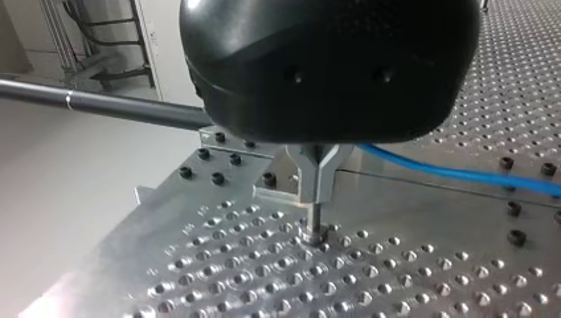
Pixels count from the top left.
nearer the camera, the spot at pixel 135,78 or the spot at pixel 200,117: the spot at pixel 200,117
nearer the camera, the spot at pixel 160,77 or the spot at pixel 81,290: the spot at pixel 81,290
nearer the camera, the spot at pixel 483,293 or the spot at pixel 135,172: the spot at pixel 483,293
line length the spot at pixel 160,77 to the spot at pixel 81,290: 69.8 inches
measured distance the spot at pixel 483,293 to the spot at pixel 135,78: 89.3 inches
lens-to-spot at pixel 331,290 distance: 8.9 inches
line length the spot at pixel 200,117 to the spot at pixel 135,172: 48.3 inches
